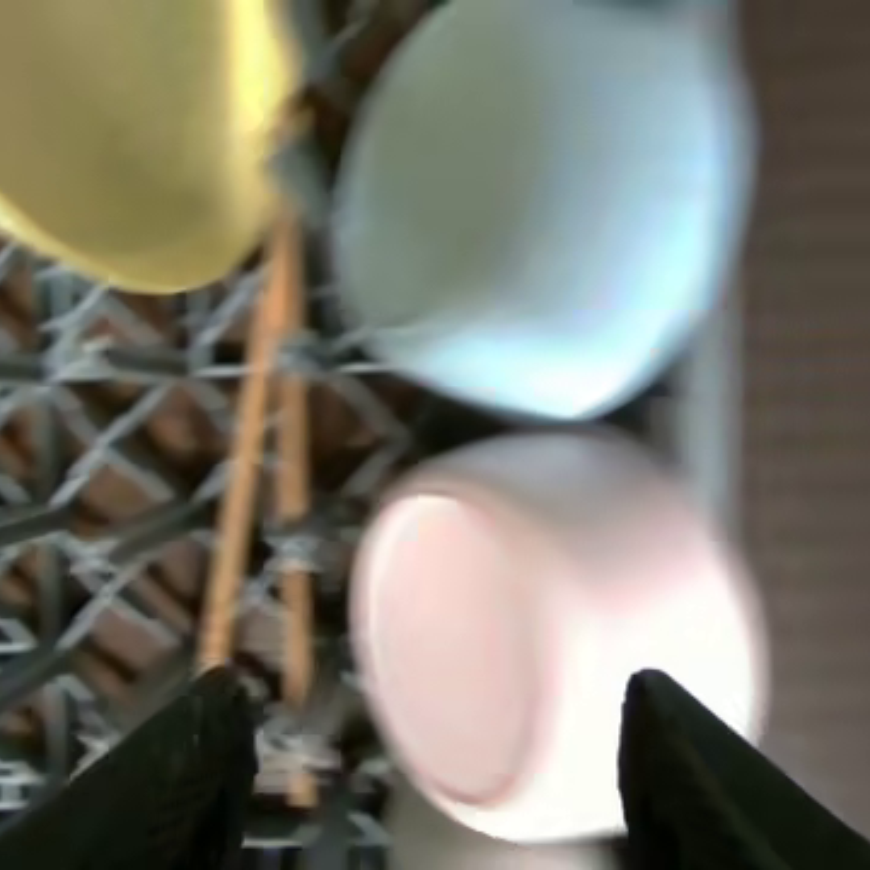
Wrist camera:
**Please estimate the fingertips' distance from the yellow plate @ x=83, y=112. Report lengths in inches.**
6.7

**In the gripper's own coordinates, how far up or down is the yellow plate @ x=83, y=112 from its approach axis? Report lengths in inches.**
up by 2.3

